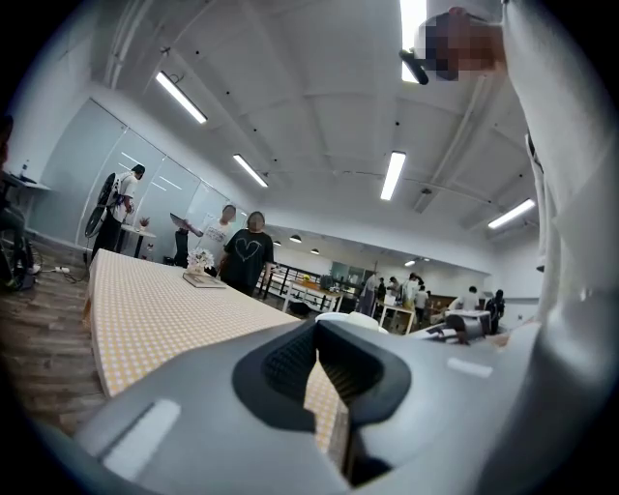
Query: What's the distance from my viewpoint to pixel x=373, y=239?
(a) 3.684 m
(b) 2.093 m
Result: a
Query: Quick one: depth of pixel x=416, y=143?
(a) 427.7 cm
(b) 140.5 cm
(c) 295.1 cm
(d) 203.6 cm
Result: d
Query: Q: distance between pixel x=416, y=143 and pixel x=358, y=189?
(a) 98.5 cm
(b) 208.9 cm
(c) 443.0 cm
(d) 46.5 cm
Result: b
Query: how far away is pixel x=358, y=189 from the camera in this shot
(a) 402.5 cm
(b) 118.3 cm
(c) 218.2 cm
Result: a
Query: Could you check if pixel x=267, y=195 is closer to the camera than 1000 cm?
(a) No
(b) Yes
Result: b
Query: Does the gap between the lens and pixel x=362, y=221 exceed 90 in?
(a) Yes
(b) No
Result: a
